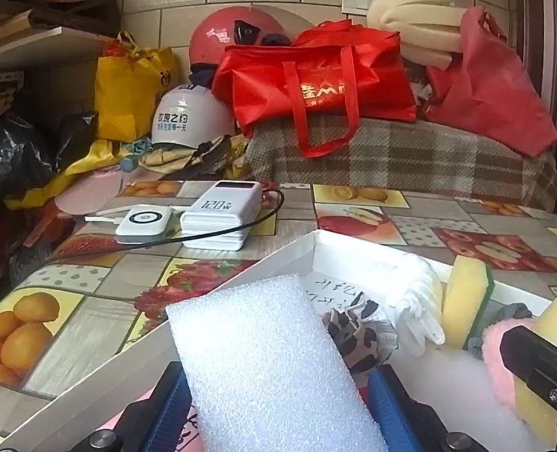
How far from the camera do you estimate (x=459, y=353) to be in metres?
0.226

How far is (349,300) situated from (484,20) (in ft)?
2.406

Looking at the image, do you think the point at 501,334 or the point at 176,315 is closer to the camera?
the point at 176,315

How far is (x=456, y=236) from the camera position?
45.6 centimetres

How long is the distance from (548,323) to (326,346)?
101 mm

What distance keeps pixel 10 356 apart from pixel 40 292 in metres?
0.090

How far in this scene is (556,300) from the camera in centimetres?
12.5

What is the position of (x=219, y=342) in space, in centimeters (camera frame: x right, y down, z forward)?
(-1.9, 3.7, 10.9)

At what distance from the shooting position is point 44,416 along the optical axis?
0.394ft

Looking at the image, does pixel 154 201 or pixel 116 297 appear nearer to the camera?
pixel 116 297

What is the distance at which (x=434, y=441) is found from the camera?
0.067 m

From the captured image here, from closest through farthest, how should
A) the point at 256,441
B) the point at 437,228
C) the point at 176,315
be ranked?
the point at 256,441 < the point at 176,315 < the point at 437,228

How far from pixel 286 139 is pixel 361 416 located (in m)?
0.680

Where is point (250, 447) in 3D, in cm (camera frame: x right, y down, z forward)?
(-0.8, 6.0, 8.4)

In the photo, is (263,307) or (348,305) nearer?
(263,307)

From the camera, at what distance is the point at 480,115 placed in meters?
0.668

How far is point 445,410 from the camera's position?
176mm

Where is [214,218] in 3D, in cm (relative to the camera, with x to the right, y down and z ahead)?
(-6.7, -0.9, 37.7)

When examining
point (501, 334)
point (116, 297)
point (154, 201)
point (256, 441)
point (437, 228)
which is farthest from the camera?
point (154, 201)

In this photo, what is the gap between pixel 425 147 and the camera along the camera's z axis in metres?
0.708

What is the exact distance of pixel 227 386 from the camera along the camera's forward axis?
9.7 centimetres

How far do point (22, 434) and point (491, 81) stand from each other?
2.927 feet

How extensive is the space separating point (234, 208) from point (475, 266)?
0.256 m
